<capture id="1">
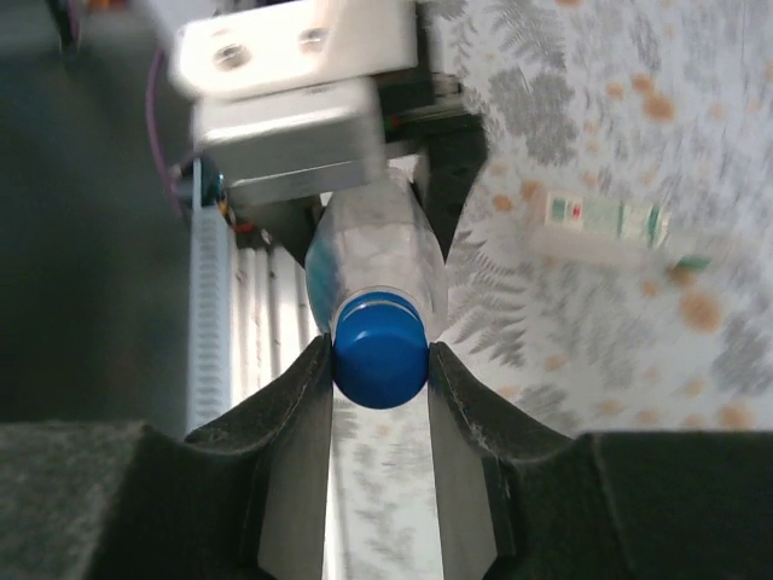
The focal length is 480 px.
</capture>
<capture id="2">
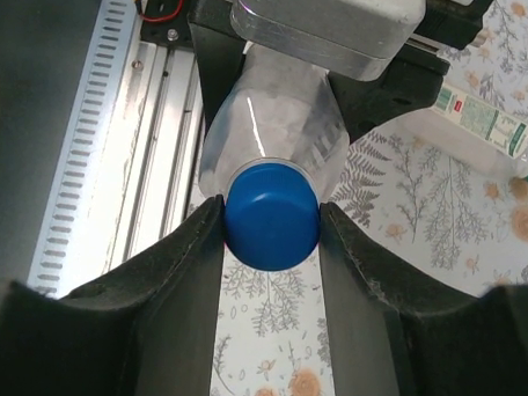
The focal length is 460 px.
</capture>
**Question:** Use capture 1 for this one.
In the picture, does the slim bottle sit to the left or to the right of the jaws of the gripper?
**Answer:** right

